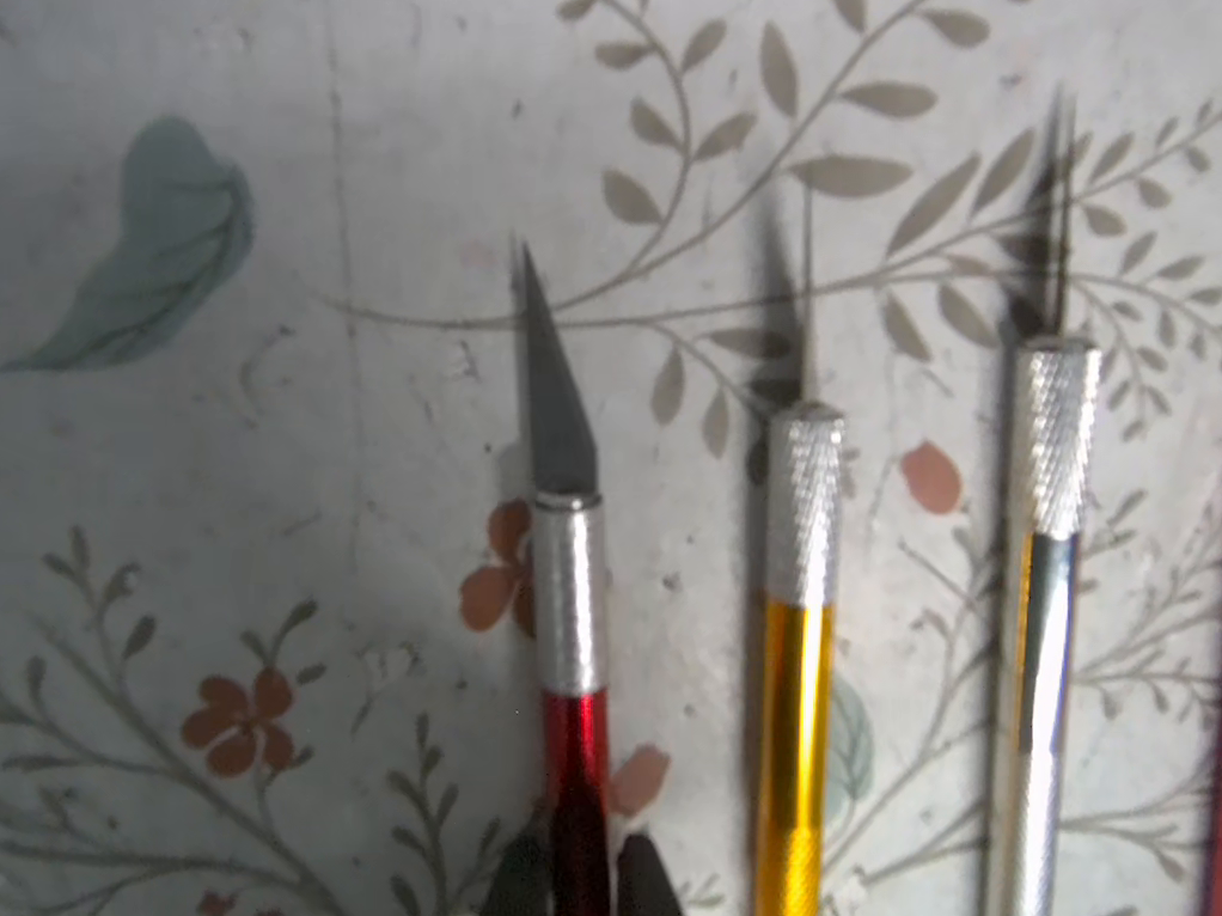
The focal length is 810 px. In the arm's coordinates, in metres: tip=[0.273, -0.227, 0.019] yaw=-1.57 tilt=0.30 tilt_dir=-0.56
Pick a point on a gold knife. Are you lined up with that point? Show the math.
Gold knife: at (792, 759)
Going straight down, the gripper lands at: (572, 876)
Error right in the image ≈ 0.025 m
Error up in the image ≈ 0.014 m
Image right, in the arm's axes = (cos(yaw), sin(yaw)) = (cos(-1.57), sin(-1.57)) = (0.001, -1.000)
Image up, in the arm's axes = (-sin(yaw), cos(yaw)) = (1.000, 0.001)
Move = error right · image right + error up · image up = 0.025 · (0.001, -1.000) + 0.014 · (1.000, 0.001) = (0.014, -0.025) m
Target = tip + move = (0.273, -0.227) + (0.014, -0.025) = (0.287, -0.252) m
Length of the move = √(0.014² + (-0.025)²) = 0.029 m
Lined up (within 0.02 m)? 0.029 ≥ 0.02, so no
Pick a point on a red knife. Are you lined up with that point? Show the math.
Red knife: at (576, 759)
Going straight down, the gripper lands at: (572, 876)
Error right in the image ≈ 0.001 m
Error up in the image ≈ 0.015 m
Image right, in the arm's axes = (cos(yaw), sin(yaw)) = (cos(-1.57), sin(-1.57)) = (0.001, -1.000)
Image up, in the arm's axes = (-sin(yaw), cos(yaw)) = (1.000, 0.001)
Move = error right · image right + error up · image up = 0.001 · (0.001, -1.000) + 0.015 · (1.000, 0.001) = (0.015, -0.001) m
Target = tip + move = (0.273, -0.227) + (0.015, -0.001) = (0.288, -0.228) m
Length of the move = √(0.015² + (-0.001)²) = 0.015 m
Lined up (within 0.02 m)? 0.015 < 0.02, so yes
